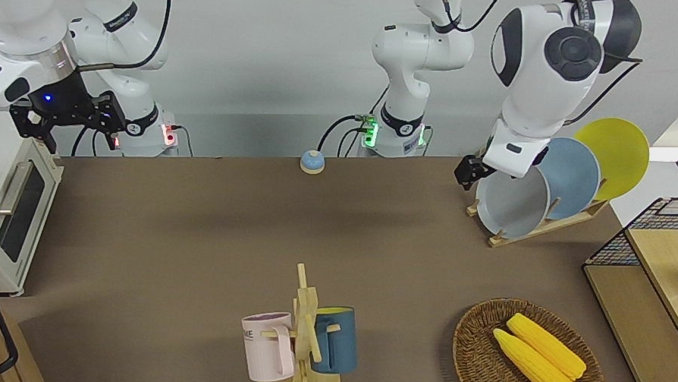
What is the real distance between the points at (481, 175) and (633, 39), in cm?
28.0
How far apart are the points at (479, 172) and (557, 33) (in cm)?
28.7
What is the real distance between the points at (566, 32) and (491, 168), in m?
0.272
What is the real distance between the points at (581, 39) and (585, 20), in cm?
7.7
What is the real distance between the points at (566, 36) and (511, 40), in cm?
7.9
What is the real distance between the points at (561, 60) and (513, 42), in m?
0.088
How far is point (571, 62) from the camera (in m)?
0.576
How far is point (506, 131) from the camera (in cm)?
70.6
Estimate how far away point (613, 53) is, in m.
0.639
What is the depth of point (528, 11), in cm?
64.7
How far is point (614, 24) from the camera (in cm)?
62.5
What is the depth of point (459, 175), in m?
0.854
